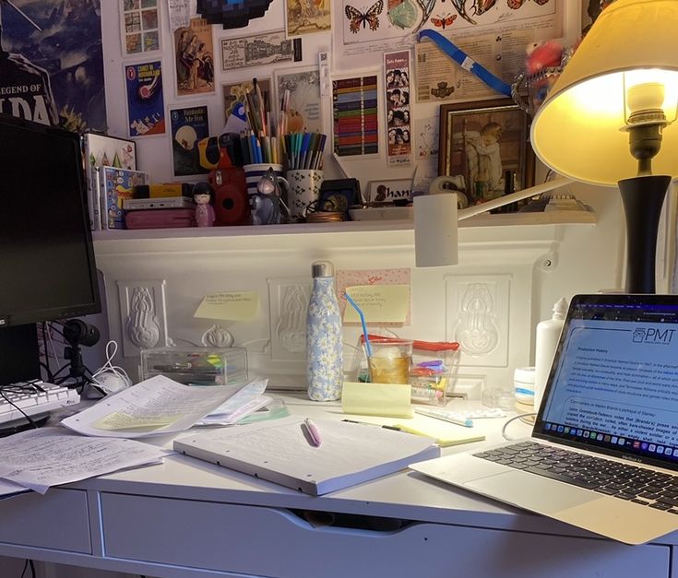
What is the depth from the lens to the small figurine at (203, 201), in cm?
116.7
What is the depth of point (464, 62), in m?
1.09
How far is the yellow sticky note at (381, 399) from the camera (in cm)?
98.3
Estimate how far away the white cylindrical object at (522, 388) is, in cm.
97.8
